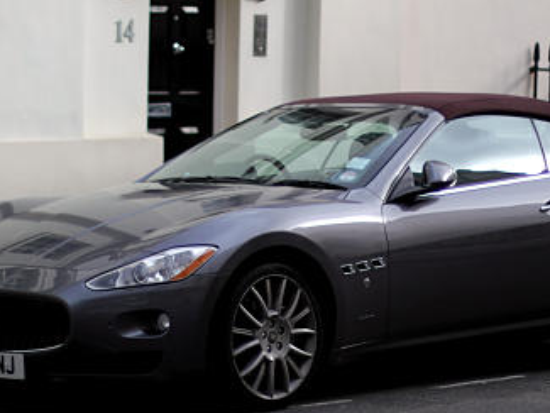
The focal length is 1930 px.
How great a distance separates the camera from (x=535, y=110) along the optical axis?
10933mm

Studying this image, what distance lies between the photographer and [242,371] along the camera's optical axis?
922 centimetres

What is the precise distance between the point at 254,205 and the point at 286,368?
2.68 ft

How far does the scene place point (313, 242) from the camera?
9.44 meters

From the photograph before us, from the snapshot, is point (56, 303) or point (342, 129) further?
point (342, 129)

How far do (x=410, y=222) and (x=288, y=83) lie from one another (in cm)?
877

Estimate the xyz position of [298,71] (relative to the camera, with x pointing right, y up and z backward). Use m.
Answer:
(0.23, 1.29, -18.60)

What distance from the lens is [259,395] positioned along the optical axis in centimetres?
929

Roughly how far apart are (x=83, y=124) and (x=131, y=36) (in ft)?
3.11

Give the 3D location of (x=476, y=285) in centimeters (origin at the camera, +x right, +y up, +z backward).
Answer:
(106, -41, -1017)

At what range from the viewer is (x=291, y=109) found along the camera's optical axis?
1122cm

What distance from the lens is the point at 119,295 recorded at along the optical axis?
8920mm

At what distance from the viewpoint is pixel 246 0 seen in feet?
59.3

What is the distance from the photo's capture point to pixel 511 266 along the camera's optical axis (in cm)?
1033

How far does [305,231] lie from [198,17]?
9021 mm

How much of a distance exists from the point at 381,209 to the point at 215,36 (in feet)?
28.5

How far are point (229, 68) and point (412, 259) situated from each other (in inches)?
338

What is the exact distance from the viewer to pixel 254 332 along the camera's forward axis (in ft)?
30.3

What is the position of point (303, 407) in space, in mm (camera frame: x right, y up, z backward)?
(142, -989, -9524)
